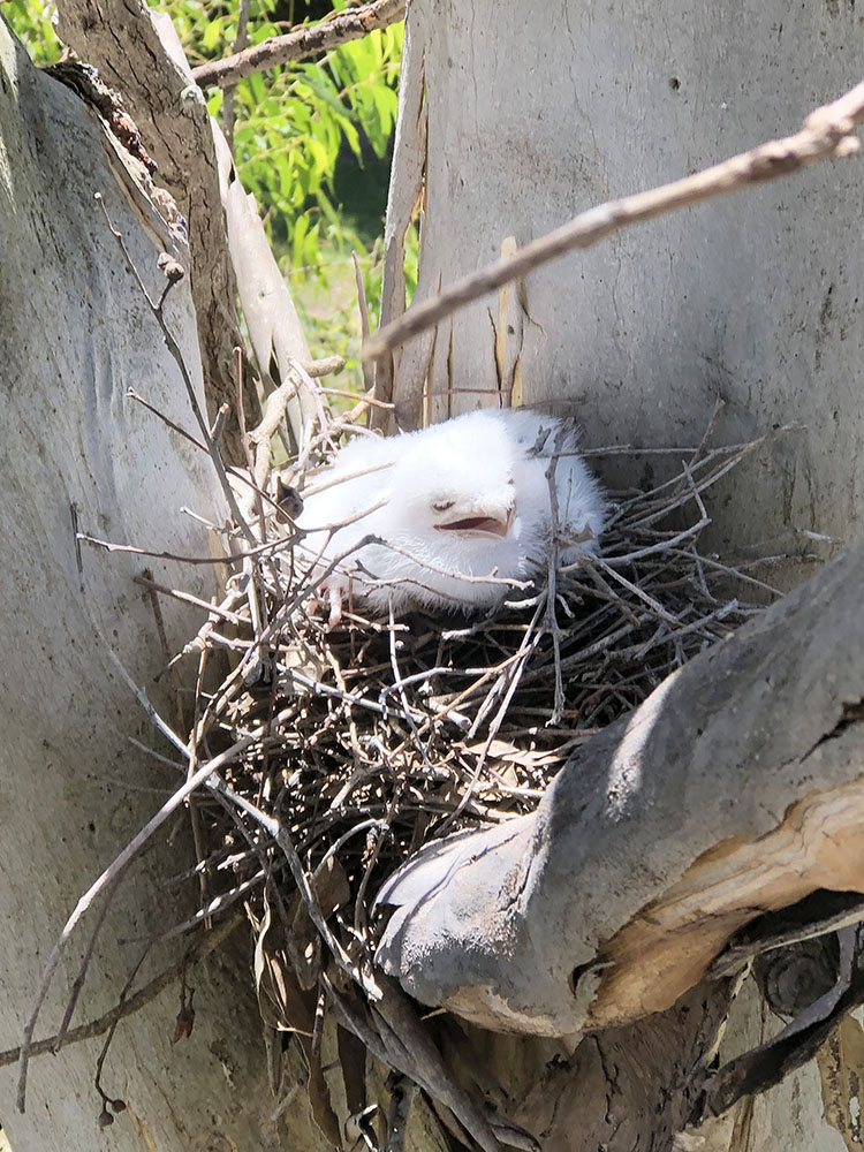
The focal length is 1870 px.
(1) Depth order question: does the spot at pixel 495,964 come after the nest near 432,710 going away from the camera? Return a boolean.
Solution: False
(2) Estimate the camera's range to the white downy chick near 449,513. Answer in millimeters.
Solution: 950 millimeters or so.
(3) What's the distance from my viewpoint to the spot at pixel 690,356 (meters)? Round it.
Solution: Somewhere near 0.86 meters.
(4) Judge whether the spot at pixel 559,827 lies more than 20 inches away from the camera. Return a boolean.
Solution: True
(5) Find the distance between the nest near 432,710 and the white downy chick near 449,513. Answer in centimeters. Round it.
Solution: Roughly 16 centimeters.
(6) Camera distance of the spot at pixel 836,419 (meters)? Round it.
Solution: It's about 0.82 meters away.
